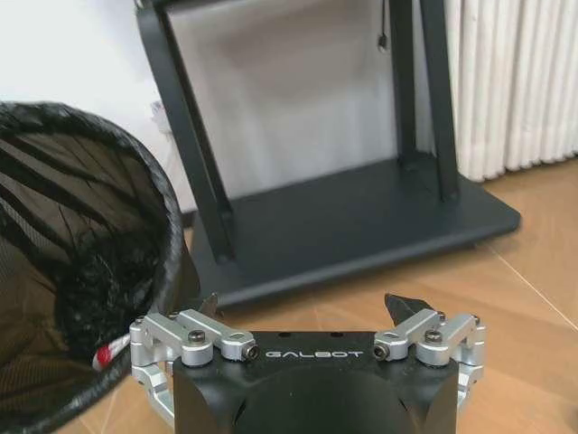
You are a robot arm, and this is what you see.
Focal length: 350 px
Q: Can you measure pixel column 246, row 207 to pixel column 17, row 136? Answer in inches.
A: 26
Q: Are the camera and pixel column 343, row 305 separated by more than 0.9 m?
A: No
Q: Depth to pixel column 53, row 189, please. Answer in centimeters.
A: 32
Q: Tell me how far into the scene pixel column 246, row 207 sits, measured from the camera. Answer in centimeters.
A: 94
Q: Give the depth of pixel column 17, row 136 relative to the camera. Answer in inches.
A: 11
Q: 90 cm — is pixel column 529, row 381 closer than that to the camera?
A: Yes
